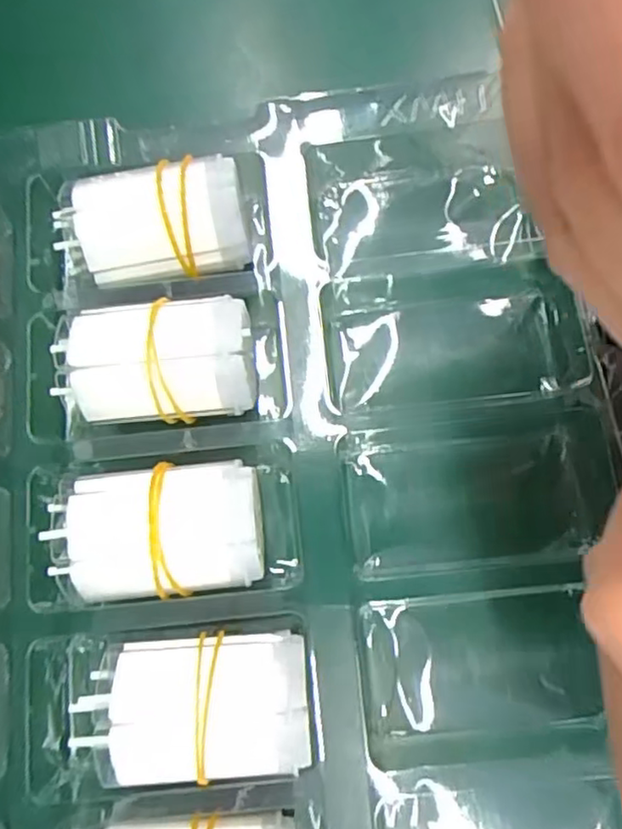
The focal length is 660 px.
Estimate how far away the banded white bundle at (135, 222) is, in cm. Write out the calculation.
Edge pixels: (55, 226), (242, 197)
Real span ≈ 6.7 cm
Span in the image = sqrt((242 - 55)^2 + (226 - 197)^2) = 189 px
Depth = focal length * real span / span in the image = 660 * 6.7 / 189 = 23.4 cm
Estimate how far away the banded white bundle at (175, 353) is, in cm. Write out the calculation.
Edge pixels: (65, 369), (252, 353)
Real span ≈ 5.9 cm
Span in the image = sqrt((252 - 65)^2 + (369 - 353)^2) = 188 px
Depth = focal length * real span / span in the image = 660 * 5.9 / 188 = 20.7 cm
